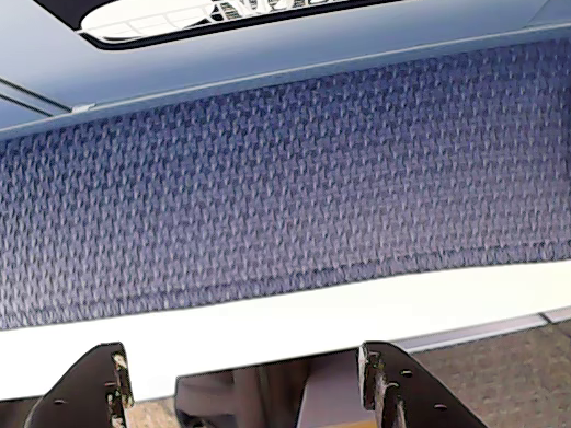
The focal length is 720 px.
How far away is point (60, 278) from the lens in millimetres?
413

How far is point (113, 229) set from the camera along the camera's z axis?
1.343 ft

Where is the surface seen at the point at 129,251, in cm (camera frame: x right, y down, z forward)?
(-8.9, 2.1, 41.1)

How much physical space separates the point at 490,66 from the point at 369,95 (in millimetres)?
69

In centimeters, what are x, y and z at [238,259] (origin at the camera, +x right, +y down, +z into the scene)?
(-2.7, 2.6, 40.8)

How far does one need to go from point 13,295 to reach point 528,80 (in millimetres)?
320

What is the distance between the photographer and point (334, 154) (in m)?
0.401

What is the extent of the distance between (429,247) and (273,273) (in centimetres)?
8.9

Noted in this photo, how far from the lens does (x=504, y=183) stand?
40.2cm

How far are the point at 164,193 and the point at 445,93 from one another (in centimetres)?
16.6

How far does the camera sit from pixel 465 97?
1.298 ft

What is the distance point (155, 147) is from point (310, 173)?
0.290 ft

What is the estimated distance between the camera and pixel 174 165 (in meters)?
0.404

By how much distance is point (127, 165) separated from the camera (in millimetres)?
404

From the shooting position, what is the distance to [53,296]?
0.414 metres

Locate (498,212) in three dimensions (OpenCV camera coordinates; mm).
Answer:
(120, -1, 402)

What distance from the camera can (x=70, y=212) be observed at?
0.408 meters

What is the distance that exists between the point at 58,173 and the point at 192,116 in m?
0.083
